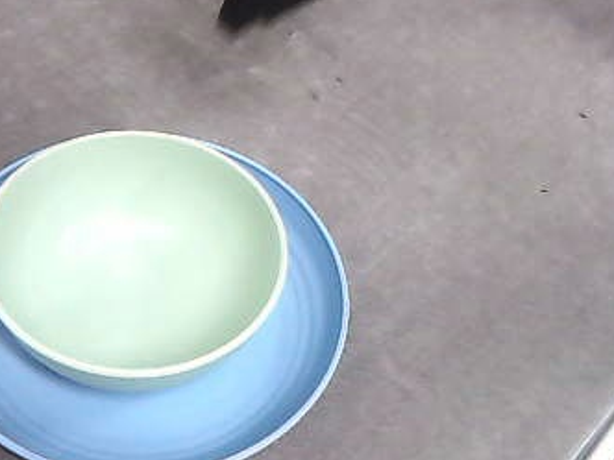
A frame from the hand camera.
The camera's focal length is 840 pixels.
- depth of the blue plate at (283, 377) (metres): 0.403
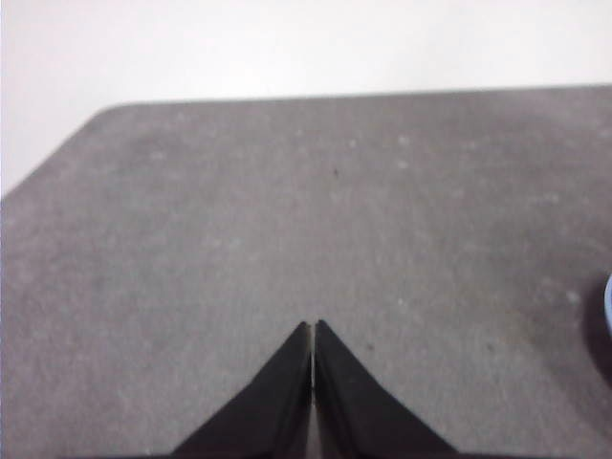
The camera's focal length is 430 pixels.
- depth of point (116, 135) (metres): 0.593
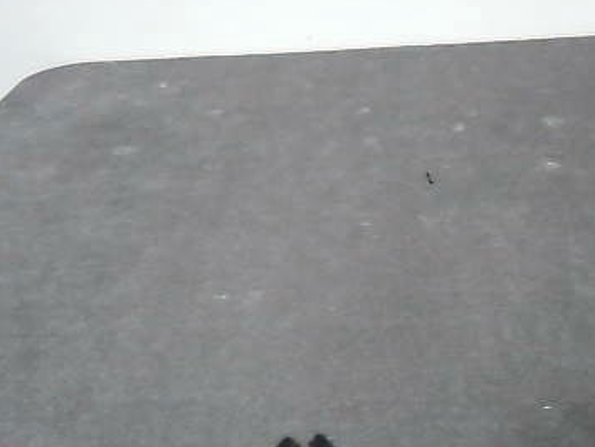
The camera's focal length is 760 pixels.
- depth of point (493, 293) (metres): 0.365
